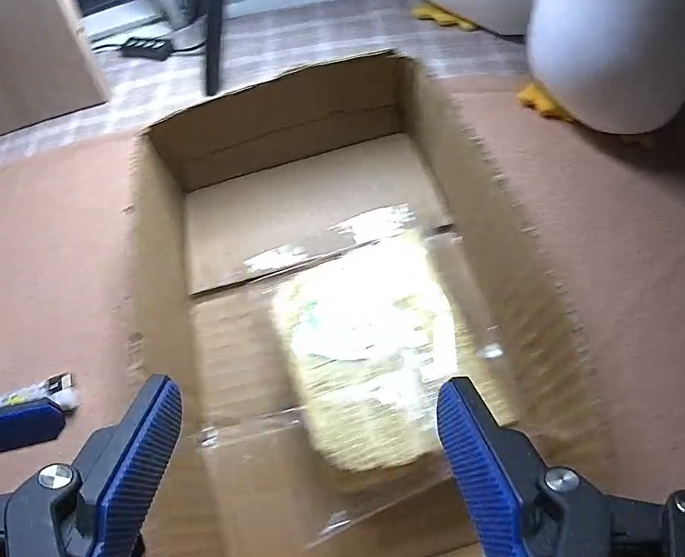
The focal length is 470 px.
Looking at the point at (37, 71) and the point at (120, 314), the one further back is the point at (37, 71).
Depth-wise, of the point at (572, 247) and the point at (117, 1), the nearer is the point at (572, 247).
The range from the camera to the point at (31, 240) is 31.2 cm.
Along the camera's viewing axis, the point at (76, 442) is 23.5 cm out.
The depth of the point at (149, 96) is 37.1 cm.
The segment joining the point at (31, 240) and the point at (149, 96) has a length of 16.3 cm.
